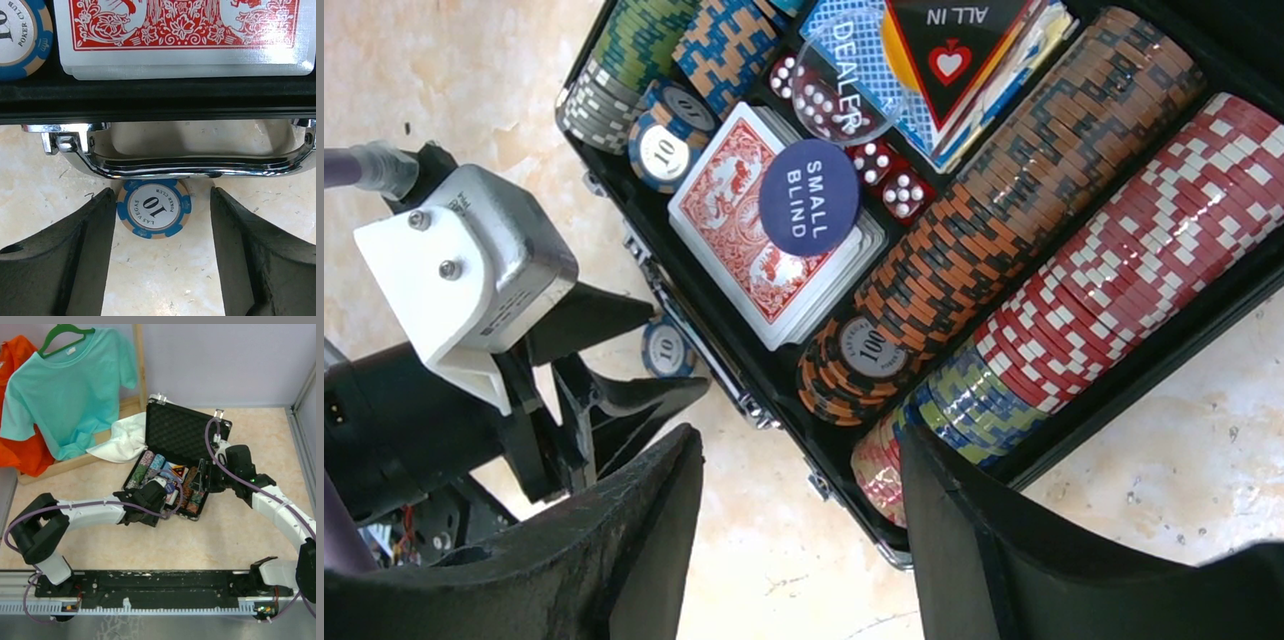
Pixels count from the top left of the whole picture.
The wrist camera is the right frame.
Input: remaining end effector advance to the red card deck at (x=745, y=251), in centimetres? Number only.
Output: 13.1
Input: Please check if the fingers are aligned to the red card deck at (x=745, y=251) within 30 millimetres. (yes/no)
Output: no
